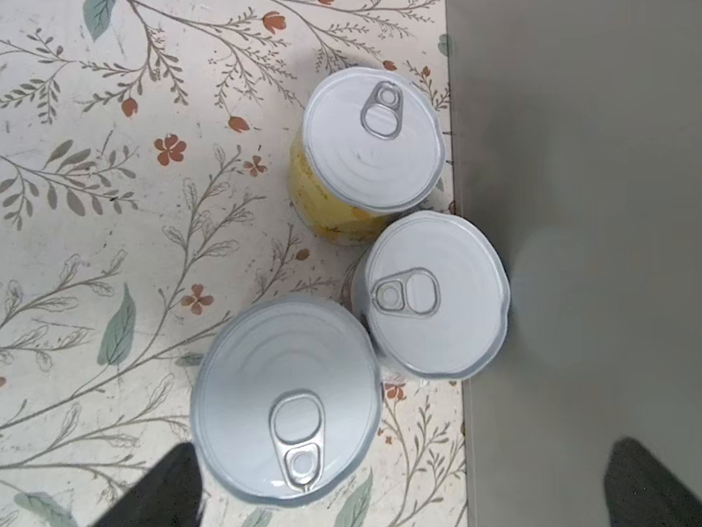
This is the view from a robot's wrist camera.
1. What gripper opening do I need for the white-lidded can at (428, 283) (centimeters)? Round it. Use a full sentence.
The estimated width of the white-lidded can at (428, 283) is 7 centimetres.
2. Report the point-to-point distance between the yellow-orange can at (368, 147) and the white-lidded can at (428, 283). Report lengths in centimeters. Round it. Use a full sentence.
As the crow flies, the yellow-orange can at (368, 147) to the white-lidded can at (428, 283) is 7 centimetres.
